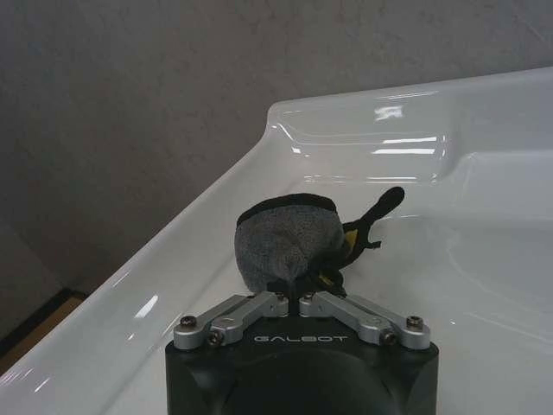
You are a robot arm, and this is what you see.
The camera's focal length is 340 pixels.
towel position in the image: (287, 245)
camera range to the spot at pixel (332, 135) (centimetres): 36
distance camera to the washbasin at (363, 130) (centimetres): 34
